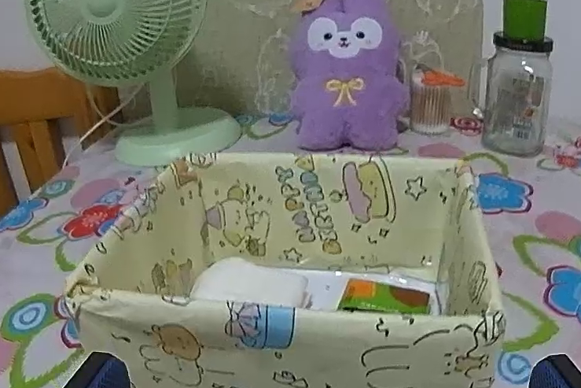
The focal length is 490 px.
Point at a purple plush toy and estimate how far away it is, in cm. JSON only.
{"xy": [351, 97], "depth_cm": 54.7}
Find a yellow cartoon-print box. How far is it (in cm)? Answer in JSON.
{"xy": [364, 382], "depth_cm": 19.3}
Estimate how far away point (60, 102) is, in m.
0.70
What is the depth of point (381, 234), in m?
0.32
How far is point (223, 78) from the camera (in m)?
0.69
